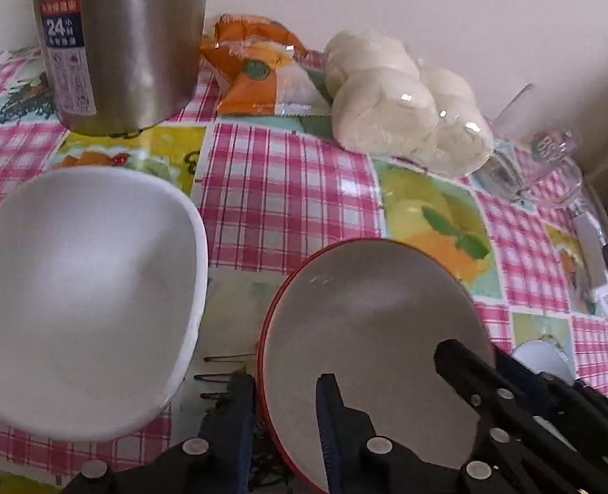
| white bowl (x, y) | (79, 295) |
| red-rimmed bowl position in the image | (370, 317) |
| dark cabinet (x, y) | Not visible. |
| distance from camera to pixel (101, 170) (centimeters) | 12.0 |
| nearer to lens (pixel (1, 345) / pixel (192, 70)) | pixel (1, 345) |
